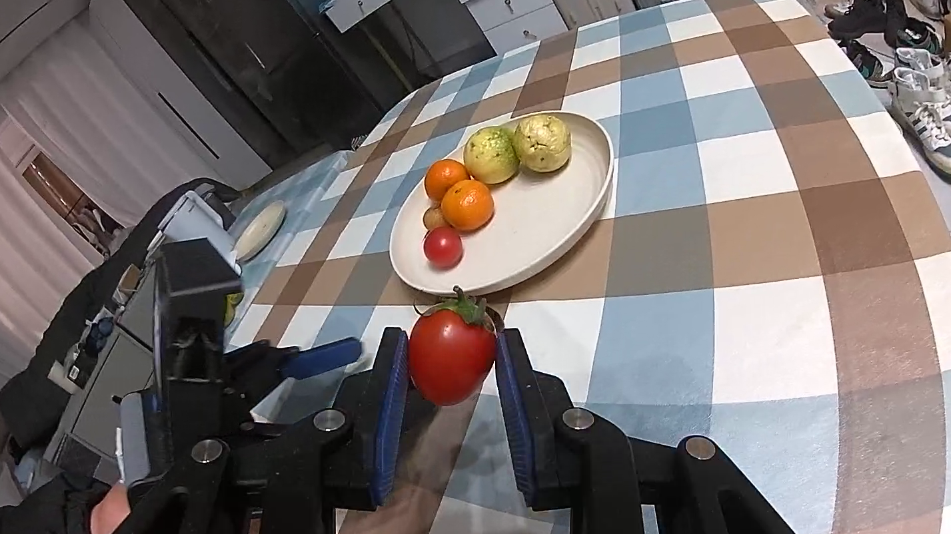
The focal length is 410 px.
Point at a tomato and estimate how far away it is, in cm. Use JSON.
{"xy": [451, 361], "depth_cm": 11.9}
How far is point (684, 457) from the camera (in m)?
0.062
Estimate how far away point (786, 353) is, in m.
0.145
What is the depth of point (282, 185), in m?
1.368
